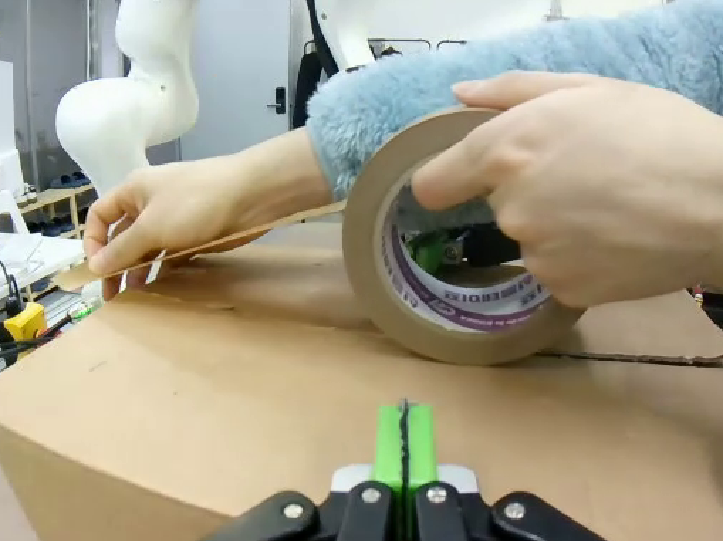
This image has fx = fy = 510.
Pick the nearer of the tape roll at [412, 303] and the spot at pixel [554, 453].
the spot at pixel [554, 453]
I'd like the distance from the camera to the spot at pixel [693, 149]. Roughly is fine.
13 cm
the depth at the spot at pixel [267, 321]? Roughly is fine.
26 cm
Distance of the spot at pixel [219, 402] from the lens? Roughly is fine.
19 cm
